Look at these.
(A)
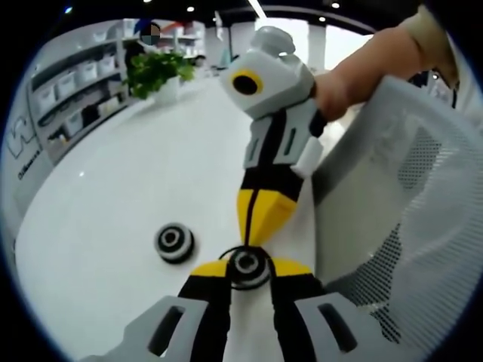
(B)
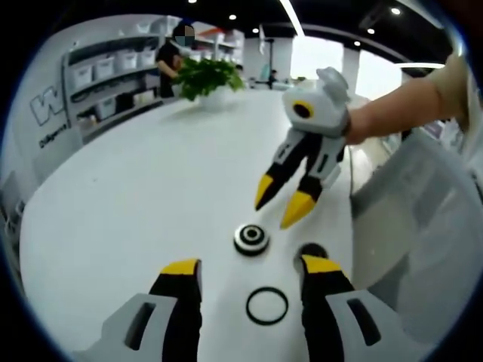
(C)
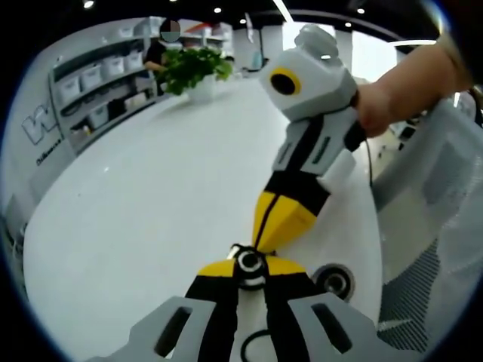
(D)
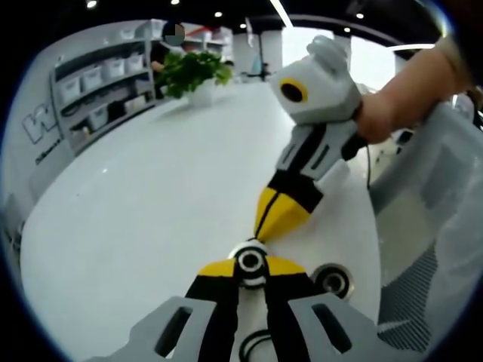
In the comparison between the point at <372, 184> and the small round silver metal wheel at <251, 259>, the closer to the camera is the small round silver metal wheel at <251, 259>.
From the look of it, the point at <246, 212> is 7.4 in from the camera.
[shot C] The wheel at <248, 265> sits 4.8 in from the camera.
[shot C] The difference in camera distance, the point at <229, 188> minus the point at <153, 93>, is -64.1 in.
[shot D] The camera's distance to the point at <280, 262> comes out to 3.9 in.
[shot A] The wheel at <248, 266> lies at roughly 4.9 in from the camera.
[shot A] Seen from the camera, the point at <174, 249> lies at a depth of 5.3 in.
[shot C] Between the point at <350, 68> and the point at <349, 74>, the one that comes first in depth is the point at <349, 74>.
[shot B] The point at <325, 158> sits 6.8 in from the camera.
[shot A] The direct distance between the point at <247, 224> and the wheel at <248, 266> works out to 1.5 in.
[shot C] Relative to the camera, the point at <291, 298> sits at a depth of 2.3 in.
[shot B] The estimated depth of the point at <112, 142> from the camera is 19.9 in.
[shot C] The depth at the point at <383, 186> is 7.2 in.
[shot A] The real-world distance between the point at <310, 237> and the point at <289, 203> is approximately 2.8 in.
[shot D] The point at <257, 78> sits 71.2 in from the camera.
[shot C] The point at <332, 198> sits 7.3 in from the camera.
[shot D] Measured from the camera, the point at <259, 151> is 11.5 in away.
